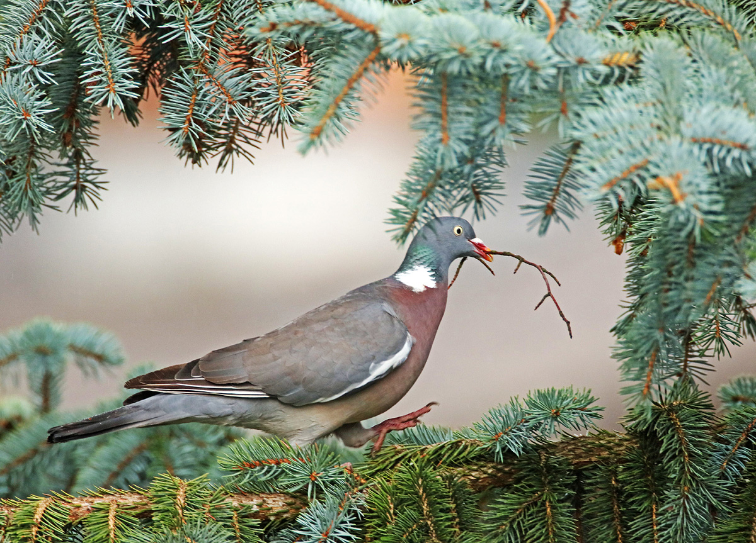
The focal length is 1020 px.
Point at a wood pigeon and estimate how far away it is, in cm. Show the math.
Pixel: (314, 358)
Opposite edges: (48, 440), (489, 259)
Size in pixels = √((489 − 48)² + (440 − 259)²) = 477 px
Real size ≈ 40.0 cm
Depth = focal length × real size ÷ size in pixels = 1020 × 40.0 ÷ 477 = 85.5 cm
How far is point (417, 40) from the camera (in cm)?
57.0
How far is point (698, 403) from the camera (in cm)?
72.0
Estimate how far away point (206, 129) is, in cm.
80.9
